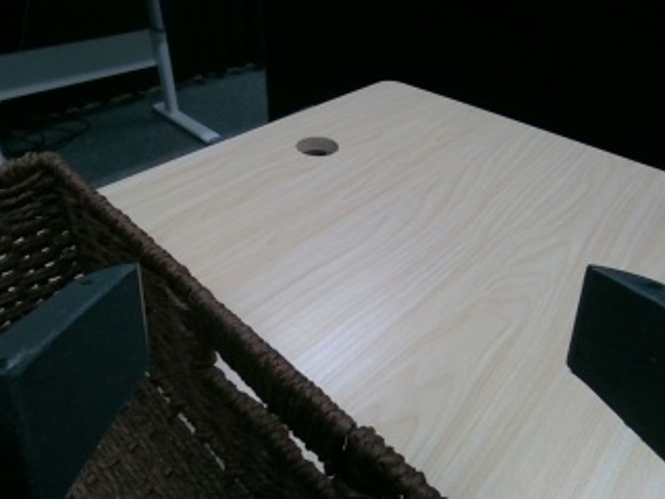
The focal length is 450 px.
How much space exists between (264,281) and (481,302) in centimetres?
16.6

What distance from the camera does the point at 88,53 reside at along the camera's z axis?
177.4 cm

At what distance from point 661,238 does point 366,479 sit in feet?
1.374

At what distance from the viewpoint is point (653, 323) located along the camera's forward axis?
0.077 metres

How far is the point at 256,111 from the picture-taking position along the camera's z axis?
2261mm

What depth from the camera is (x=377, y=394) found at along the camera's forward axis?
0.922 feet

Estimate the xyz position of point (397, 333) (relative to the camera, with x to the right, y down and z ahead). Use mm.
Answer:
(46, 59, 319)

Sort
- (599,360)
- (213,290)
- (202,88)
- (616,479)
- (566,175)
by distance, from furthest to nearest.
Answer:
(202,88) → (566,175) → (213,290) → (616,479) → (599,360)

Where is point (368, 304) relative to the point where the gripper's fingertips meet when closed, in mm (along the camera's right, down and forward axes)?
(21, 34, 226)

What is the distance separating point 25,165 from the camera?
0.792ft

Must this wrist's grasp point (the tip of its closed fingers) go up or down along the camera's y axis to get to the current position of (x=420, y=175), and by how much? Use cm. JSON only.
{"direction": "up", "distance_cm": 8.7}

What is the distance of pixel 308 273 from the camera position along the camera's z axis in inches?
14.28

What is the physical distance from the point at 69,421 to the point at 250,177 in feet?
1.379

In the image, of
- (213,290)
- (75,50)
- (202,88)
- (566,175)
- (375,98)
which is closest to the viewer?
(213,290)

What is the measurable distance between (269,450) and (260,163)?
35.4 centimetres

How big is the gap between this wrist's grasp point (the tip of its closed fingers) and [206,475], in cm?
18.0

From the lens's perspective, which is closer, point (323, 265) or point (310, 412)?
point (310, 412)

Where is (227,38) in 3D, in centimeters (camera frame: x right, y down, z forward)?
(-59.8, -120.0, 253.9)

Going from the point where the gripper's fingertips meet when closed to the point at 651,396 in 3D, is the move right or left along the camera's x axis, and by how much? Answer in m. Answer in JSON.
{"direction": "right", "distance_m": 0.048}

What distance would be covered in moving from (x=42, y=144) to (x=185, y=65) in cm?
89.6

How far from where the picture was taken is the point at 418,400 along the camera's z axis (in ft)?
0.917

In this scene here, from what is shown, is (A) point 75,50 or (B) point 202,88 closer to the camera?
(A) point 75,50

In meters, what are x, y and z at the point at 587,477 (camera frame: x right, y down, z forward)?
(0.139, 0.124, 0.249)

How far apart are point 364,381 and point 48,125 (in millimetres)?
2286

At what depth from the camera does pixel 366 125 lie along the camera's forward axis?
0.579m

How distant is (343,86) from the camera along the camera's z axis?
4.345ft

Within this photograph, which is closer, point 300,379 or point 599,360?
point 599,360
